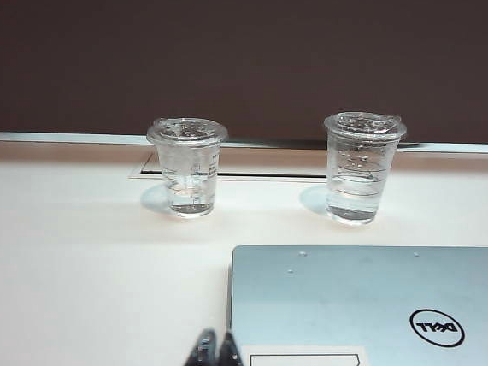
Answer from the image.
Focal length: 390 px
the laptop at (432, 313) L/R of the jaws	right
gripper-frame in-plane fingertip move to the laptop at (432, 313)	0.154 metres to the right and 0.167 metres down
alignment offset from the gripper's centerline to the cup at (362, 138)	0.124 metres to the right and 0.080 metres down
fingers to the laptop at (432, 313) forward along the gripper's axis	0.171 metres
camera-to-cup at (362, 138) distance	0.433 metres
